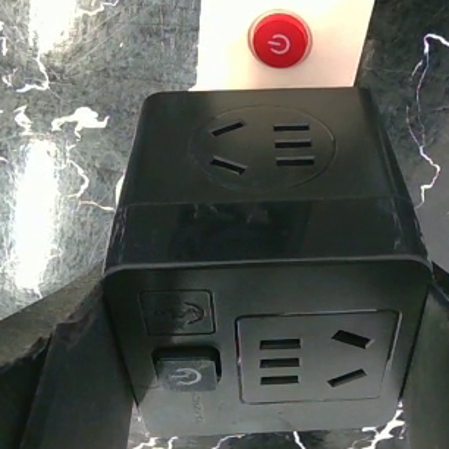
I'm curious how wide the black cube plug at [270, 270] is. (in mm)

56 mm

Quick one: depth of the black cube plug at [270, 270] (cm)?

9.8 cm

